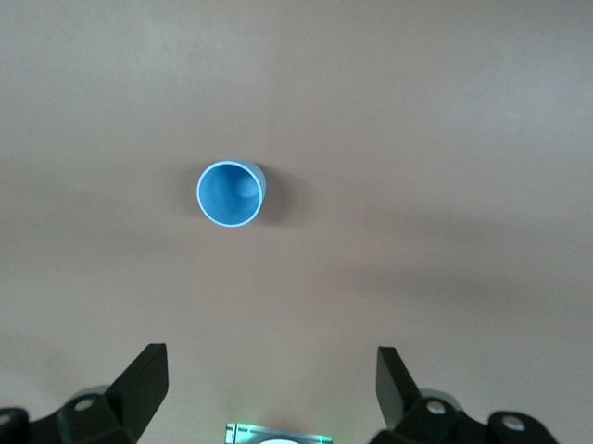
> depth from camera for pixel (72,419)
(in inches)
~3.9 in
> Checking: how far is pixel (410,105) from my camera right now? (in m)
~0.481 m
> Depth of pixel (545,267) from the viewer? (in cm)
~53.1 cm
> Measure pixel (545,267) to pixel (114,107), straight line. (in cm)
~67.1 cm
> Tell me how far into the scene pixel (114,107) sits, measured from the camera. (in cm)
~50.3 cm
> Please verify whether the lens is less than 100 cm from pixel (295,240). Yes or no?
yes
